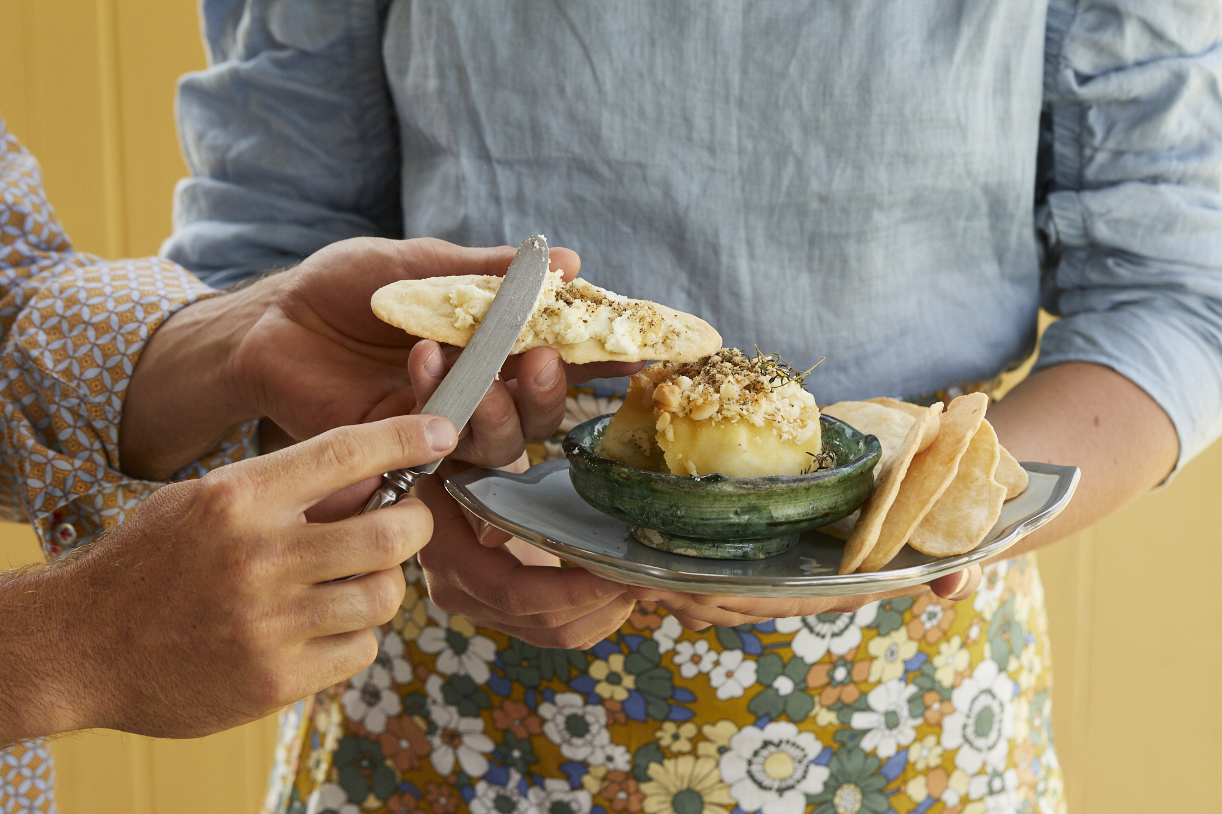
In camera coordinates, the crumbly white cheese at 569,316 has a depth of 52.3 centimetres.
The depth gap between the green glazed bowl at 723,497 and the farther pixel 938,116 is 18.3 centimetres.
The camera is separated from the ceramic bowl foot at 715,545 by 48.4 centimetres.
In camera coordinates, the flatbread cracker at 551,320 has a depth of 52.7 centimetres.
